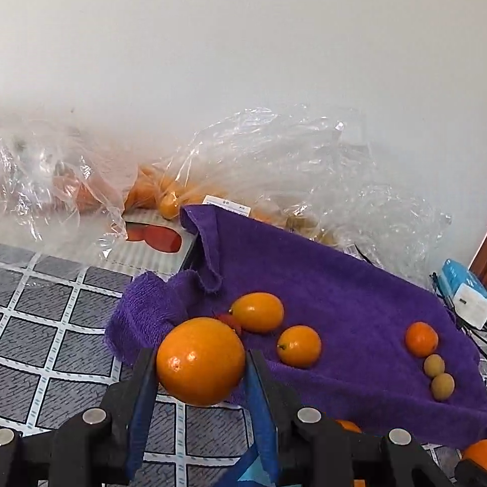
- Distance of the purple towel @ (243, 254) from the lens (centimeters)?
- 32.4 centimeters
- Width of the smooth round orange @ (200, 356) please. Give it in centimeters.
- 3.0 centimeters
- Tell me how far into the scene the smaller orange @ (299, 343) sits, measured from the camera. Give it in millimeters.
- 205 millimeters
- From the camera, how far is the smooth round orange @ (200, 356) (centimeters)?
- 10.3 centimeters
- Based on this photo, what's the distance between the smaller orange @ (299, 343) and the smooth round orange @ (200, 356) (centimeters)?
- 12.4 centimeters
